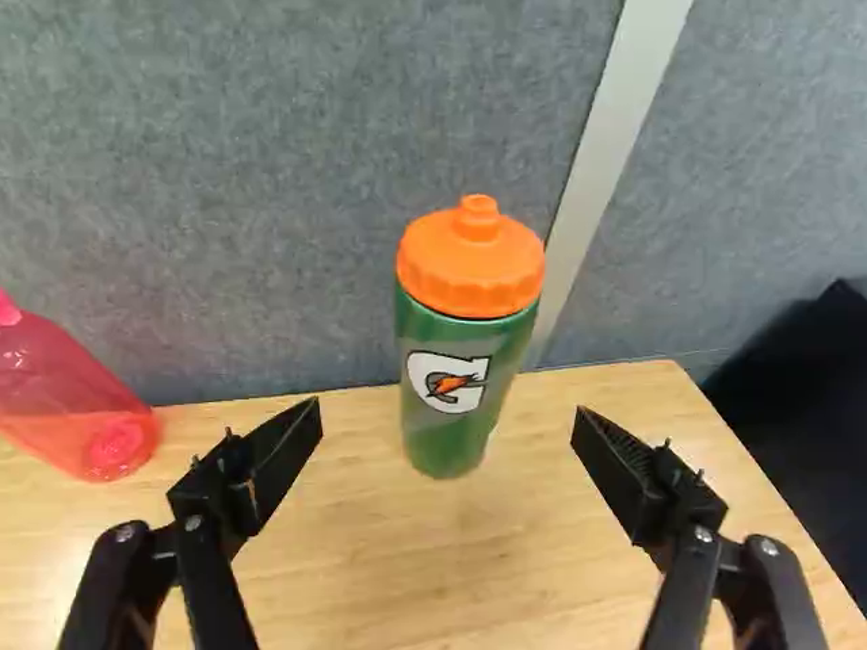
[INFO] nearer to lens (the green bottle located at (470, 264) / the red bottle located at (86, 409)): green bottle
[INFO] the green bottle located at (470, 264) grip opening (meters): 0.066
